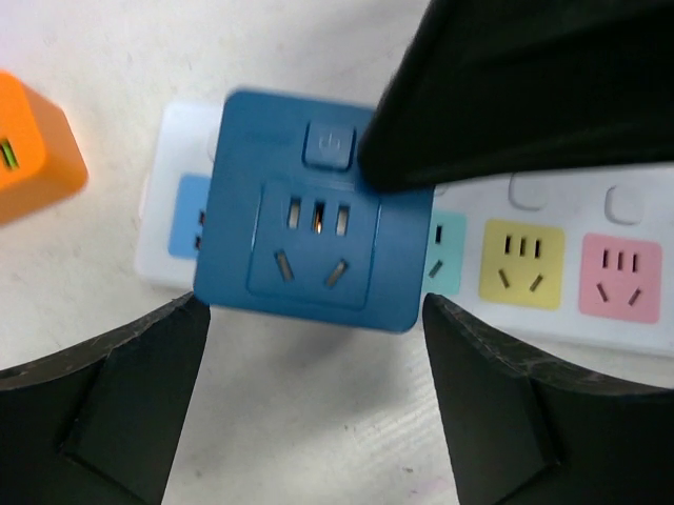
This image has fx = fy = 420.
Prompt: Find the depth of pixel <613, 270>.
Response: Roughly 6.6 in from the viewpoint.

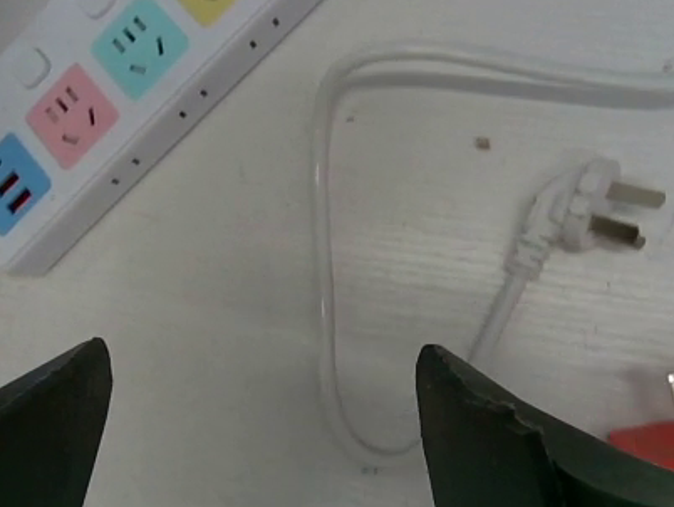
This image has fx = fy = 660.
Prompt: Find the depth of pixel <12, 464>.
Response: Roughly 3.7 in from the viewpoint.

